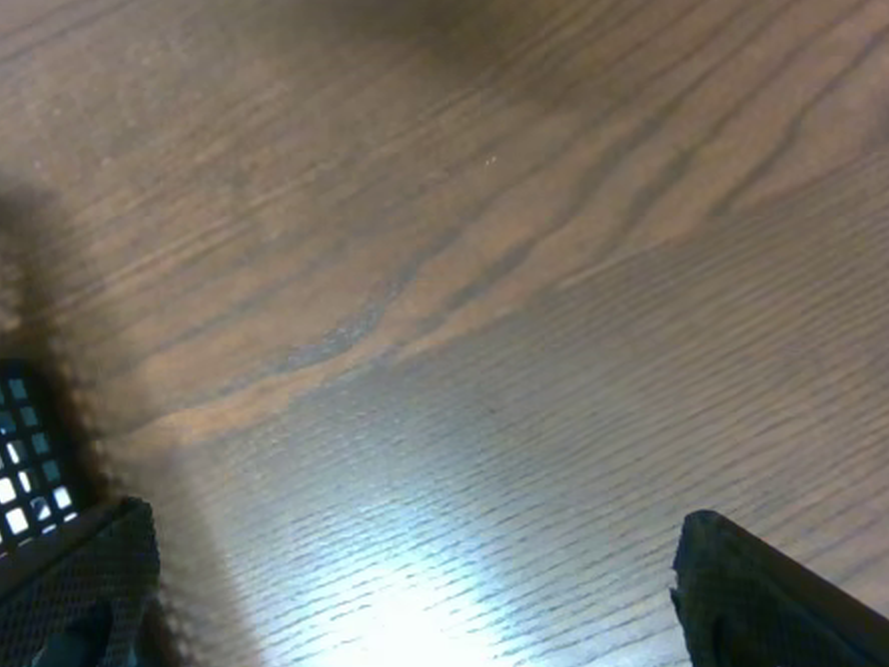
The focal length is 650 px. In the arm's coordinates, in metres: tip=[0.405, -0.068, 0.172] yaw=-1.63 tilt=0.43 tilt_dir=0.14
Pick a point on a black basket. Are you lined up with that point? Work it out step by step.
Black basket: pixel (9, 491)
Spot straight below the gripper: (450, 398)
Error right in the picture: about -0.163 m
Error up in the picture: about -0.033 m
Picture right, in the arm's axes = (cos(yaw), sin(yaw)) = (cos(-1.63), sin(-1.63)) = (-0.059, -0.998)
Picture up, in the arm's axes = (-sin(yaw), cos(yaw)) = (0.998, -0.059)
Move = error right * picture right + error up * picture up = -0.163 * (-0.059, -0.998) + (-0.033) * (0.998, -0.059) = (-0.023, 0.165) m
New position = tip + move = (0.405, -0.068) + (-0.023, 0.165) = (0.382, 0.097) m
Length of the move = sqrt((-0.023)^2 + 0.165^2) = 0.167 m
Lined up (within 0.02 m)? 0.167 >= 0.02, so no
